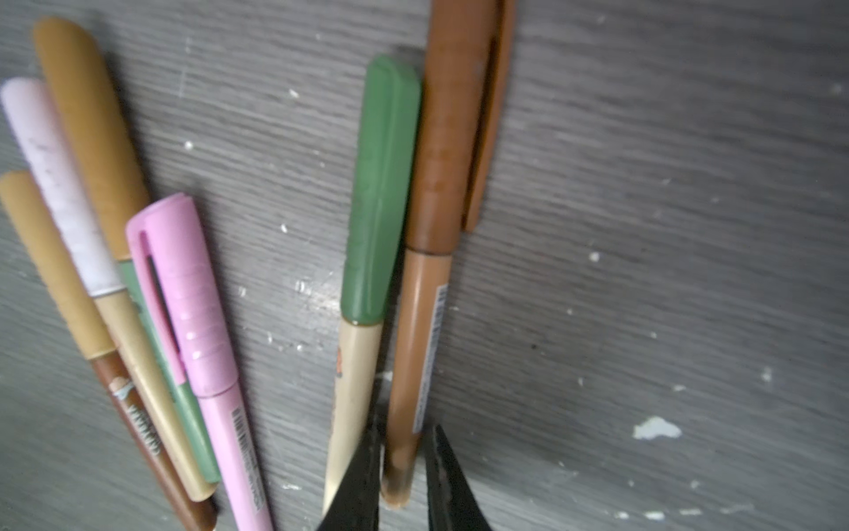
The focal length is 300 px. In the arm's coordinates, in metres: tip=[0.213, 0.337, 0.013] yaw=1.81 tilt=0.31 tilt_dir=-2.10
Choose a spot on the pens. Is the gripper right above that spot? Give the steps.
Pens: pixel (416, 344)
Going straight down, the gripper lands at: (413, 437)
Gap right in the picture ≈ 0.003 m
Gap up in the picture ≈ 0.036 m
Picture right, in the arm's axes = (cos(yaw), sin(yaw)) = (cos(1.81), sin(1.81)) = (-0.237, 0.972)
Picture up, in the arm's axes = (-sin(yaw), cos(yaw)) = (-0.972, -0.237)
Move = gap right · picture right + gap up · picture up = 0.003 · (-0.237, 0.972) + 0.036 · (-0.972, -0.237) = (-0.036, -0.006) m
New position = tip + move = (0.213, 0.337) + (-0.036, -0.006) = (0.177, 0.331) m
Length of the move = √((-0.036)² + (-0.006)²) = 0.036 m
Lined up (within 0.02 m)? 0.036 ≥ 0.02, so no
